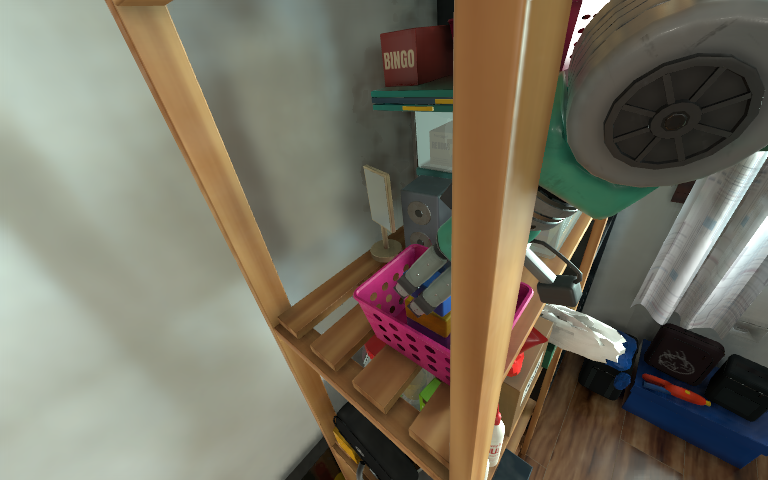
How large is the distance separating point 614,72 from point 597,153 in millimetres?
34

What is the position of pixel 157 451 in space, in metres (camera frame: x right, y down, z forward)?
(-0.406, 0.379, 0.524)

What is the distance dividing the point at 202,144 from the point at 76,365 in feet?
1.211

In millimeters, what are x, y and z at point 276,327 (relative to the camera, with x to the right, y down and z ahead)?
(-166, 135, 453)

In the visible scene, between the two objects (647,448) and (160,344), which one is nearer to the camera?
(160,344)

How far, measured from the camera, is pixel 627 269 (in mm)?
1338

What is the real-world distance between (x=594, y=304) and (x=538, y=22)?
1.836 meters

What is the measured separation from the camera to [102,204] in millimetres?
375

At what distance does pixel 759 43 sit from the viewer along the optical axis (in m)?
0.092

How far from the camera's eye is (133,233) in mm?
407

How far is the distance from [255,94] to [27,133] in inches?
10.45

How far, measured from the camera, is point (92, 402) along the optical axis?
42.9cm

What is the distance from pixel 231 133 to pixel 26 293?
1.042ft

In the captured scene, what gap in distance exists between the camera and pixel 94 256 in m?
0.383

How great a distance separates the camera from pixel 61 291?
370 millimetres

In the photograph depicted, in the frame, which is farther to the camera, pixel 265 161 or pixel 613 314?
pixel 613 314

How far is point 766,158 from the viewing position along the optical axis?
0.841 meters

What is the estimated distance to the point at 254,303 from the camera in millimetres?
585

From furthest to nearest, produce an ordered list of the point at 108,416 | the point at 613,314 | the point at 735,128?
the point at 613,314, the point at 108,416, the point at 735,128

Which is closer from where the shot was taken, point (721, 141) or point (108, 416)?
point (721, 141)

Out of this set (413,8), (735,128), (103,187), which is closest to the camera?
(735,128)

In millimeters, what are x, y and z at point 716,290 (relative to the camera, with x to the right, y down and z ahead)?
(1188, 180, 1046)

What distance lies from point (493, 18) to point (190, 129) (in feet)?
1.069
